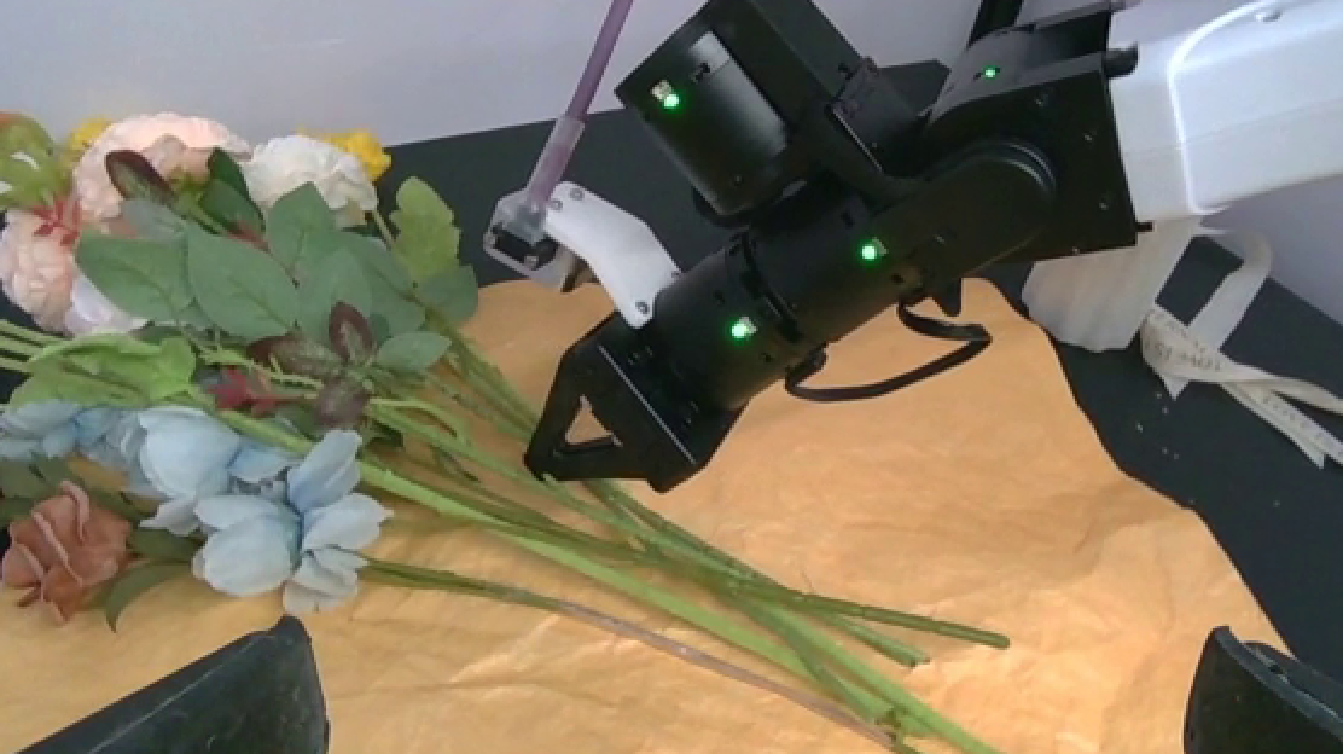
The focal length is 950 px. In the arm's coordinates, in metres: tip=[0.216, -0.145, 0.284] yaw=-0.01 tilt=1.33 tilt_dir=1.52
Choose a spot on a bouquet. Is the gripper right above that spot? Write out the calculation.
Bouquet: at (252, 380)
Where the gripper would land: below the image
Offset right in the image ≈ -0.182 m
Offset up in the image ≈ 0.246 m
Image right, in the arm's axes = (cos(yaw), sin(yaw)) = (cos(-0.01), sin(-0.01)) = (1.000, -0.010)
Image up, in the arm's axes = (-sin(yaw), cos(yaw)) = (0.010, 1.000)
Move = offset right × image right + offset up × image up = -0.182 × (1.000, -0.010) + 0.246 × (0.010, 1.000) = (-0.180, 0.248) m
New position = tip + move = (0.216, -0.145) + (-0.180, 0.248) = (0.036, 0.103) m
Length of the move = √((-0.180)² + 0.248²) = 0.306 m
Lined up (within 0.02 m)? 0.306 ≥ 0.02, so no
